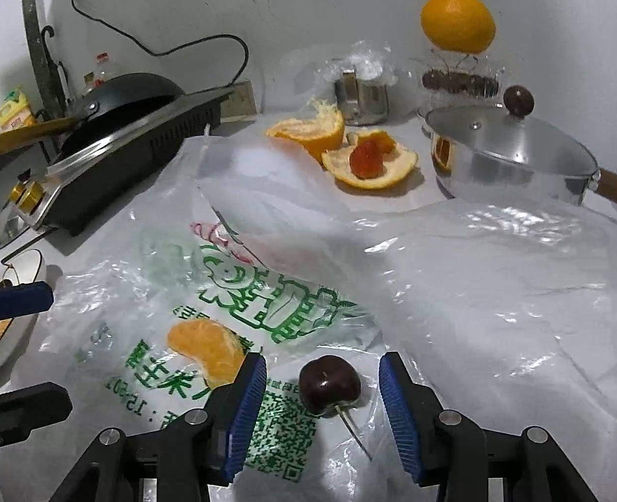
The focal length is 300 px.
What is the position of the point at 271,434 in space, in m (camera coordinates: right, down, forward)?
(-0.019, 0.086, 0.125)

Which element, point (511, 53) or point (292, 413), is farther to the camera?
point (511, 53)

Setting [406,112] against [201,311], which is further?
[406,112]

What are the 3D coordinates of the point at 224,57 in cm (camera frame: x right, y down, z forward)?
(-18.2, -41.6, 53.8)

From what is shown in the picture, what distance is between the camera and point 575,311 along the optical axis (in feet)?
0.46

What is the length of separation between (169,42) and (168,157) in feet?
1.28

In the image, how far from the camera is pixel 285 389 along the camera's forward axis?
143 mm

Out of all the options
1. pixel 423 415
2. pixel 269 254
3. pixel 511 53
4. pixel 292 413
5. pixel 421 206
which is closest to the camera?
pixel 423 415

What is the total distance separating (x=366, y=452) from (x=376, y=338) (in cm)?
6.1

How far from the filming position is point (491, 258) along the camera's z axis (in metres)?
0.18

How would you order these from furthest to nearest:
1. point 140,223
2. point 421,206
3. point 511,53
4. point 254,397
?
point 511,53, point 421,206, point 140,223, point 254,397

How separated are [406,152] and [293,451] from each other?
26.2 cm

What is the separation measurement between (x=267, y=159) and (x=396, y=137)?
30.1 cm

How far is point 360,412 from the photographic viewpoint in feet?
0.41

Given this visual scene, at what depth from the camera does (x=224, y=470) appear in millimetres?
59

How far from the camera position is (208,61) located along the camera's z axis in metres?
0.55

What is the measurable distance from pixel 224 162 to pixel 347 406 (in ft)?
0.45

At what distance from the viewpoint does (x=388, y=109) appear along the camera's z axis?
422 millimetres

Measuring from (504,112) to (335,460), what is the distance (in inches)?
11.49

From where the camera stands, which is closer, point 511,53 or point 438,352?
point 438,352

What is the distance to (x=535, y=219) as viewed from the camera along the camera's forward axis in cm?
19.5

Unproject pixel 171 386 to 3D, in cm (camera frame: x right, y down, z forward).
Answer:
(-8.0, 7.6, 15.0)

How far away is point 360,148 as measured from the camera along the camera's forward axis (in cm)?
27.6
